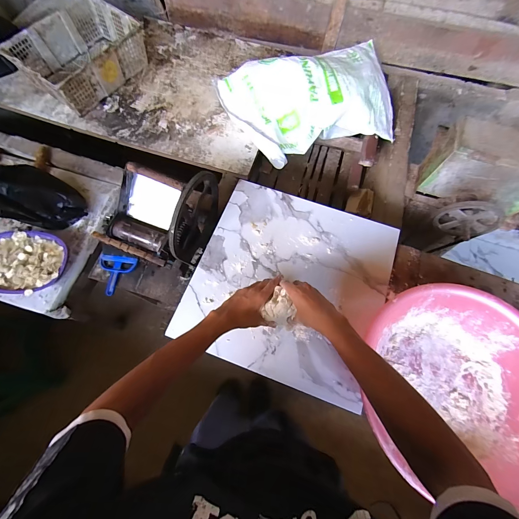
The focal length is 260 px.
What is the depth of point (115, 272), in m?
0.92
